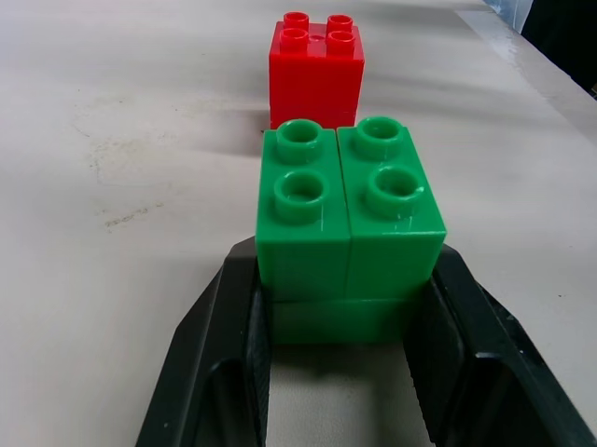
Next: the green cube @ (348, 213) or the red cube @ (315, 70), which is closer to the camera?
green cube

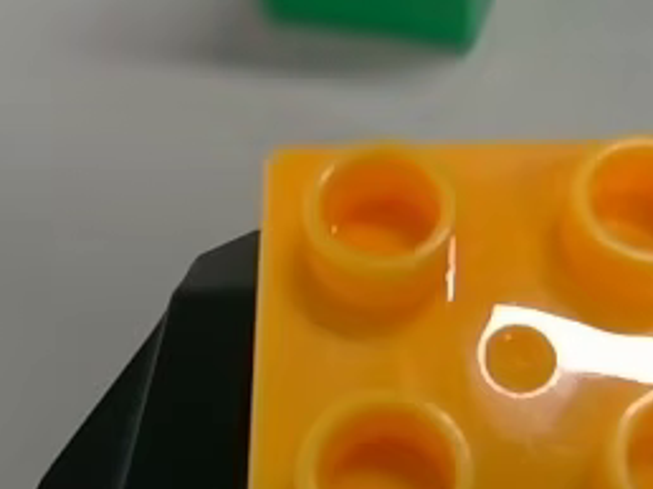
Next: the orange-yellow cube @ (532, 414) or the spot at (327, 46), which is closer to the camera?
orange-yellow cube @ (532, 414)

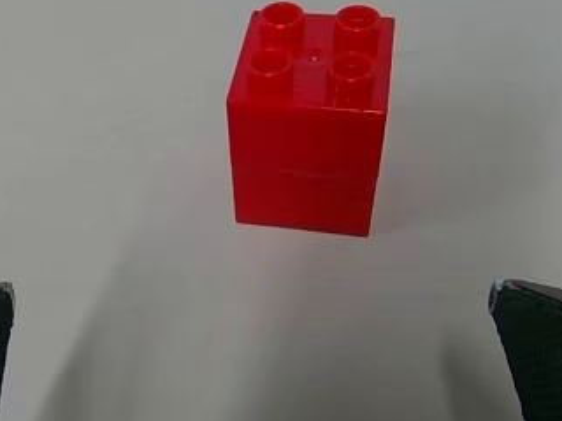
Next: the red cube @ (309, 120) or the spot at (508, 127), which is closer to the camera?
red cube @ (309, 120)

